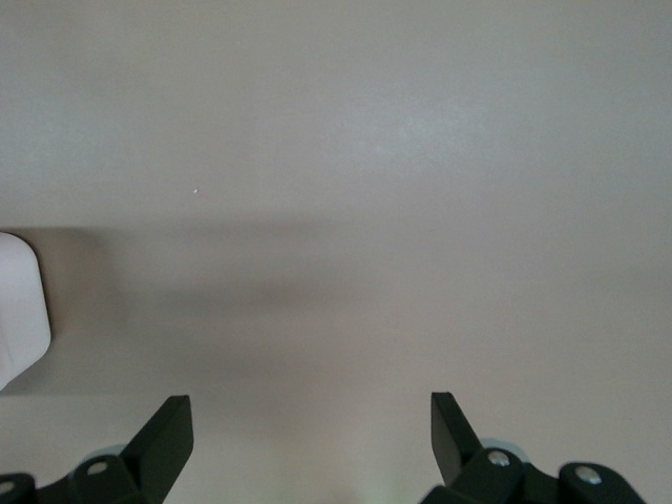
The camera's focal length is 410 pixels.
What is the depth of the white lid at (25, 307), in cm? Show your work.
True size ≈ 17.3 cm
Edges: (25, 243), (25, 370)
Apparent size = 370 - 243 = 127 px
Depth = focal length × true size / apparent size = 410 × 17.3 / 127 = 55.9 cm
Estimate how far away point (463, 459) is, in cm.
11.7
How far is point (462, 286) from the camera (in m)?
0.583
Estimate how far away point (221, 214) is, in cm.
56.5
